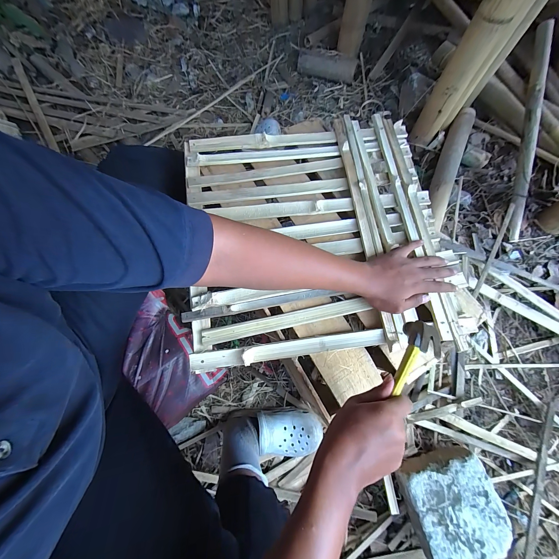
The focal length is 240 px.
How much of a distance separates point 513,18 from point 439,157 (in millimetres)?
366

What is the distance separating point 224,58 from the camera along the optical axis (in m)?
1.147

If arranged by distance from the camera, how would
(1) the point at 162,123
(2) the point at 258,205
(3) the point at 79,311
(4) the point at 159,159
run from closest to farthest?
(3) the point at 79,311 < (2) the point at 258,205 < (4) the point at 159,159 < (1) the point at 162,123

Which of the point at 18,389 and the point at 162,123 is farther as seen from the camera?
the point at 162,123

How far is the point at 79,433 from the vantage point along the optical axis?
0.826ft

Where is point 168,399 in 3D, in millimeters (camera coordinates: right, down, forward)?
(-228, 246, 500)

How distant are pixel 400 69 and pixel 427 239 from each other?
3.726 ft

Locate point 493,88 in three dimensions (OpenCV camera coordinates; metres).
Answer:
(0.825, -0.736, 0.936)

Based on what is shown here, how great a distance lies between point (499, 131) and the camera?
0.964 m

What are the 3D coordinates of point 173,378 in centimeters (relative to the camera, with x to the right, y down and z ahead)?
(-22.0, 20.7, 50.4)

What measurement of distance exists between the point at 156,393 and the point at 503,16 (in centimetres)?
122.9

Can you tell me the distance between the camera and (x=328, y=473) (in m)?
0.271

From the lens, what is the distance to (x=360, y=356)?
1.412 ft

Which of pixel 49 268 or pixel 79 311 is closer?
pixel 49 268

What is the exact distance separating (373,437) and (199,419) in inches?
23.43

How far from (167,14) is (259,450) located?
1.887 metres

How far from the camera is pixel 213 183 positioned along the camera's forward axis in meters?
0.517

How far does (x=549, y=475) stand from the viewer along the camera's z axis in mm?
658

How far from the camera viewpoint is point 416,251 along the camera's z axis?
462mm

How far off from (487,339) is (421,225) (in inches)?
21.91

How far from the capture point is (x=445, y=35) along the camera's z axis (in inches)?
44.44

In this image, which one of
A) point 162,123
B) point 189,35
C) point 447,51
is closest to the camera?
point 162,123

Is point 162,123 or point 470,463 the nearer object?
point 470,463
